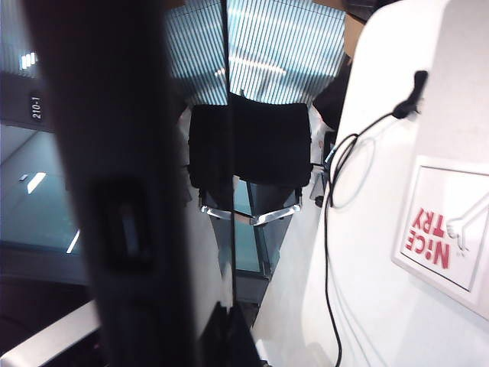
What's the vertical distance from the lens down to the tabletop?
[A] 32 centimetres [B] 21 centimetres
[B]
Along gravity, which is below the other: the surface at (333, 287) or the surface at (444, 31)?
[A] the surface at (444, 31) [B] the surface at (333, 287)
[B]
